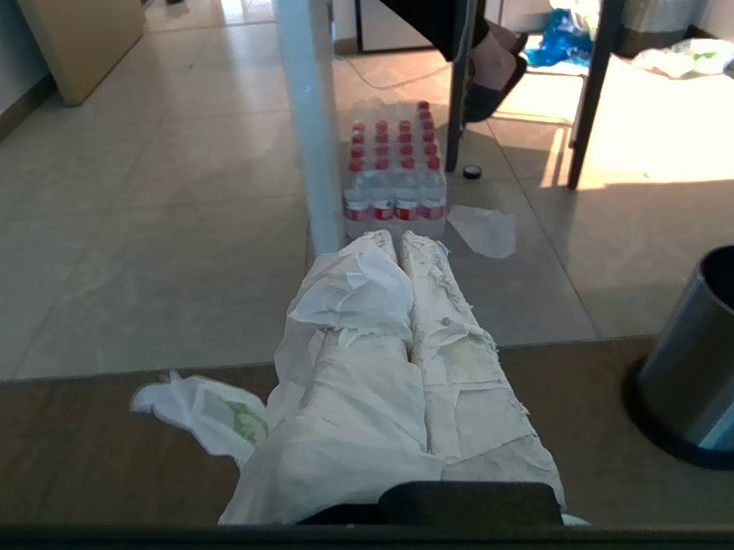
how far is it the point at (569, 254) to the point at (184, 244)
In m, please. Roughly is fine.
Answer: 1.0 m.
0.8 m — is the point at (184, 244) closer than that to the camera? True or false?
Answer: False.
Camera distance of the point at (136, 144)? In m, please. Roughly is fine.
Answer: 1.8 m.
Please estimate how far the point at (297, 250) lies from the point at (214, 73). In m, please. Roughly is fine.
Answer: 1.4 m.
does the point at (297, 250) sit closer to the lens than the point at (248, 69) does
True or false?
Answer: True.
